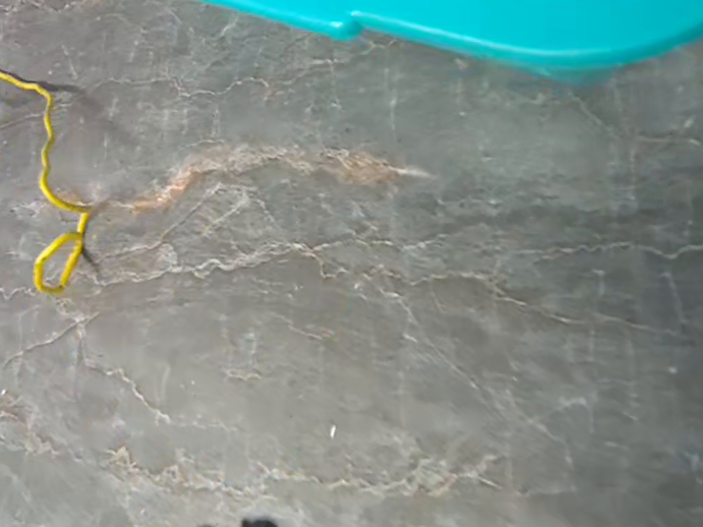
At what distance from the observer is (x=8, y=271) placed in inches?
11.42

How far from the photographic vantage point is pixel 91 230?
0.276 metres

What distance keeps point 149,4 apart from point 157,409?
16.4 centimetres

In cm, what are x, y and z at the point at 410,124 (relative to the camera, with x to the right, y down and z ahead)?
(1.8, -4.5, 23.2)

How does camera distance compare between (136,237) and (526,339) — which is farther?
(136,237)

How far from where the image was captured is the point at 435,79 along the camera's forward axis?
0.760 ft

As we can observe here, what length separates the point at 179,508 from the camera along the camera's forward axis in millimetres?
238

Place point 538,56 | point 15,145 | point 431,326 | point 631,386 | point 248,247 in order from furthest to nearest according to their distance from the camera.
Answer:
point 15,145
point 248,247
point 431,326
point 631,386
point 538,56

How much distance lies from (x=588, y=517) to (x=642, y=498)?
0.045 ft

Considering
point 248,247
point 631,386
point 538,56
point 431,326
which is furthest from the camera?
point 248,247

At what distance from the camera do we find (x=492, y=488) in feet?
0.675

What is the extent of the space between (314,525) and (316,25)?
5.85 inches

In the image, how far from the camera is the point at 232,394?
9.39 inches

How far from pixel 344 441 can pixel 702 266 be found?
0.354 feet

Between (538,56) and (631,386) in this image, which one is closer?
(538,56)

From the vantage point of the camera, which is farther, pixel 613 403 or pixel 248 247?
pixel 248 247

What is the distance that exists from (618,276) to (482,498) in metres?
0.067

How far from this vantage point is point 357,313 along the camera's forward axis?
22.8 centimetres

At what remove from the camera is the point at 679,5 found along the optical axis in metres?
0.105

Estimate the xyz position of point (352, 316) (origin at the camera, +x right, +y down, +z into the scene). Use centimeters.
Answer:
(-0.1, 1.5, 22.8)

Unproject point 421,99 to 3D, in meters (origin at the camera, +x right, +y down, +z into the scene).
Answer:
(0.022, -0.053, 0.232)

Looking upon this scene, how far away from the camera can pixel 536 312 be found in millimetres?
209

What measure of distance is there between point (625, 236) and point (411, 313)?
6.2 centimetres
